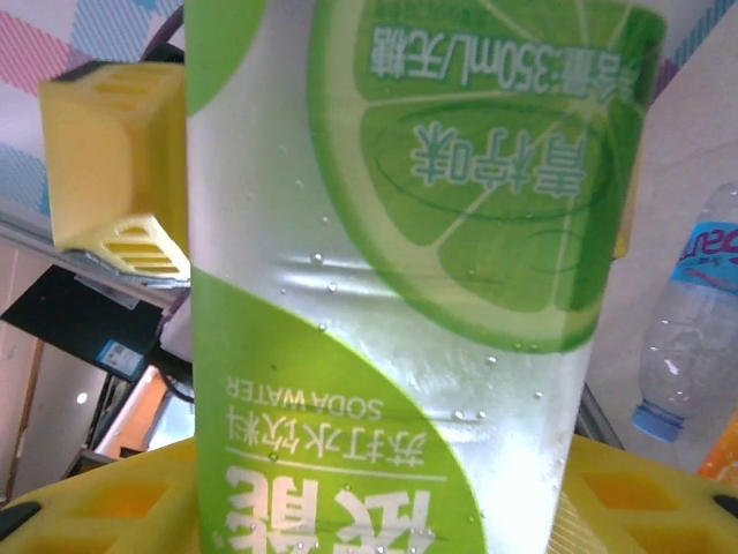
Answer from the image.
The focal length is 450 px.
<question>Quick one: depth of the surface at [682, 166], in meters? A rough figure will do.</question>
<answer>0.47 meters</answer>
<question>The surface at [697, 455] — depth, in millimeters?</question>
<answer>338 millimeters</answer>
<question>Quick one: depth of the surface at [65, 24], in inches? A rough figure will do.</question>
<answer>23 inches</answer>
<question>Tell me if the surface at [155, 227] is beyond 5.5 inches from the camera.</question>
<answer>nope</answer>
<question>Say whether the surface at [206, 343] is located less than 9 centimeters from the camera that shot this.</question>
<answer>yep</answer>
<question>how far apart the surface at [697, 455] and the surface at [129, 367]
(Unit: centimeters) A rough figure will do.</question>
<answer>53 centimeters</answer>
